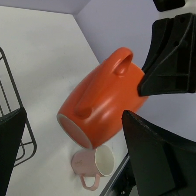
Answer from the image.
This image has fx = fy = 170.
How far must the fingertips go to be at the orange mug at <109, 96>? Roughly is fine. Write numbers in words.
=> five centimetres
Check whether the pink mug at <94, 165> sits less than 21 centimetres away from the jaw tips. (Y/N)
=> N
